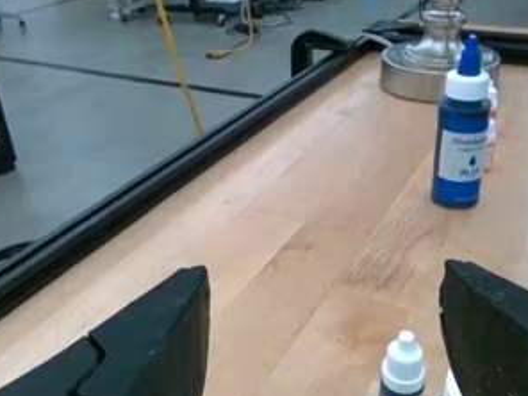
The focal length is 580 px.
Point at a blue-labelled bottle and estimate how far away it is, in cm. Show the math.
Pixel: (462, 123)
Edges: (456, 208), (469, 37)
Size in pixels = √((469 - 456)² + (208 - 37)²) = 171 px
Physical size ≈ 11.6 cm
Distance = focal length · physical size / size in pixels = 580 · 11.6 / 171 = 39.3 cm
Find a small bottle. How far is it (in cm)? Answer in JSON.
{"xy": [402, 366], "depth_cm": 23.4}
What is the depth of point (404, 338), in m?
0.24
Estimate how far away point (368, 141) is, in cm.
50.5
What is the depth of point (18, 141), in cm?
216.6
